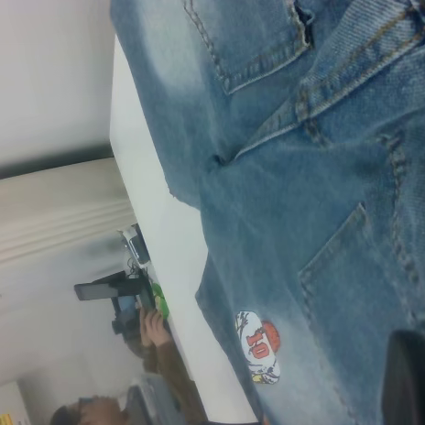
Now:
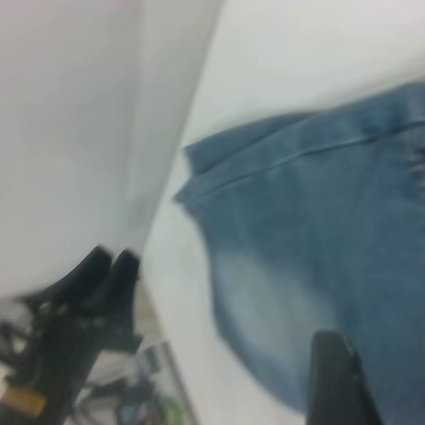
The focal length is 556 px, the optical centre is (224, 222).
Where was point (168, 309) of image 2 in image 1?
[130, 182]
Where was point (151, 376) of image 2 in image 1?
[141, 266]
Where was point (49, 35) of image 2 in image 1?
out of view
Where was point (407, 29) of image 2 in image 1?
out of view
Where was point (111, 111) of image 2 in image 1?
out of view
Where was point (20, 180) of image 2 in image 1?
out of view
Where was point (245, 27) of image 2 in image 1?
out of view
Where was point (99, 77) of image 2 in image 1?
out of view
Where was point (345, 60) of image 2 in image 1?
out of view
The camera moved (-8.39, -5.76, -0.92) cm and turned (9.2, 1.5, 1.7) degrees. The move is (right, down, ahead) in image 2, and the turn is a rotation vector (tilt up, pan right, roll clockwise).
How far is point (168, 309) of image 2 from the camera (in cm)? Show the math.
Match in image 1: (130, 182)
Lens distortion: small
With the camera's turn undone = (130, 182) rotated by (-9.2, -1.5, -1.7) degrees = (115, 275)
Shift in x = 115 - 168 = -53 px
Pixels from centre = 115 - 224 = -109 px
Depth = (focal length × move right - pixels from centre × move ahead) / shift = (556 × (-8.39) - (-109) × (-0.92)) / (-53) = (-4664.84 - 100.28) / (-53) = -4765.12 / (-53) = 89.9 cm
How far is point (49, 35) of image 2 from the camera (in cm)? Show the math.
Match in image 1: out of view, so can't triangulate
Depth ≈ 43.0 cm
